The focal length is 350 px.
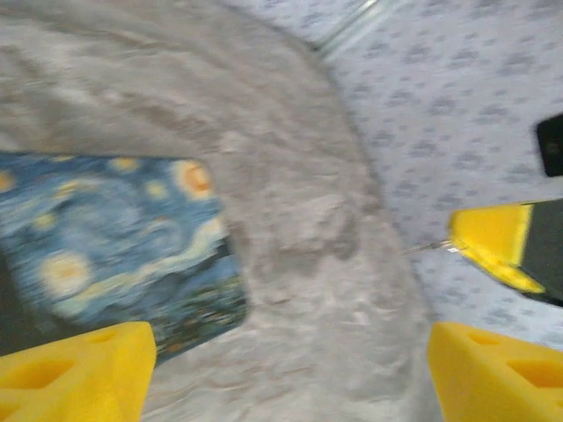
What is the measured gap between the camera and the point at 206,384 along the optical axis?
0.931 ft

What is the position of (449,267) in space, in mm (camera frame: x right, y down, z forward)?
(324, 111, 677)

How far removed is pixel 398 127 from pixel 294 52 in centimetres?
25.9

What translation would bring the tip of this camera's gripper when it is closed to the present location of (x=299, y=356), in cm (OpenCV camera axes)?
(1.3, 12.1, 27.8)

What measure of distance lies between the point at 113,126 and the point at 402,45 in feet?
1.972

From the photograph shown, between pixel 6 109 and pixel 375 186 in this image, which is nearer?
pixel 6 109

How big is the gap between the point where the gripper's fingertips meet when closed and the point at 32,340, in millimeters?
133

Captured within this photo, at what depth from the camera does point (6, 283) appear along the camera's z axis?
15.5 cm

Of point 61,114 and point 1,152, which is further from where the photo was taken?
point 61,114

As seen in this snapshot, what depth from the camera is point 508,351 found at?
0.072 metres

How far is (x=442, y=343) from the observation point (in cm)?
8.6

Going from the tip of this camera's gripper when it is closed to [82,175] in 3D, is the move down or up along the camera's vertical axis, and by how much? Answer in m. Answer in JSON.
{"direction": "up", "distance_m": 0.056}

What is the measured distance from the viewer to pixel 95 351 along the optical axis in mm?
73

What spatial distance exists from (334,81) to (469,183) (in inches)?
14.42

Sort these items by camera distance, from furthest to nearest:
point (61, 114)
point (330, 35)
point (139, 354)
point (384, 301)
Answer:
1. point (330, 35)
2. point (384, 301)
3. point (61, 114)
4. point (139, 354)

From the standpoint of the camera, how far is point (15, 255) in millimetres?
161

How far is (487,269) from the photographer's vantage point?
21.6 cm

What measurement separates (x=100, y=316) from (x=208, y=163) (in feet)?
0.756

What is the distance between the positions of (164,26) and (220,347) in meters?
0.370

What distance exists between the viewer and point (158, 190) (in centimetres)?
23.1

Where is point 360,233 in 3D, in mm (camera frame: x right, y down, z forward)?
(123, 36, 572)

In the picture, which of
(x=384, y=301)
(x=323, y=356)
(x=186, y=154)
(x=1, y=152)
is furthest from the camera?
(x=384, y=301)

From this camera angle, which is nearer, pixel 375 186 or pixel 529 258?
pixel 529 258

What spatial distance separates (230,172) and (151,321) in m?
0.231

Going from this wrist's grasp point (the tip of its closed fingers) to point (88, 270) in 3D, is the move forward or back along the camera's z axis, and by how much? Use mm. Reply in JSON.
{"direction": "forward", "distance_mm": 89}

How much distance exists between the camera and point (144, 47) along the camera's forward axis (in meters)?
0.375

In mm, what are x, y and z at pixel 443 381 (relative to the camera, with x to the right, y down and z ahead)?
(40, 43, 86)
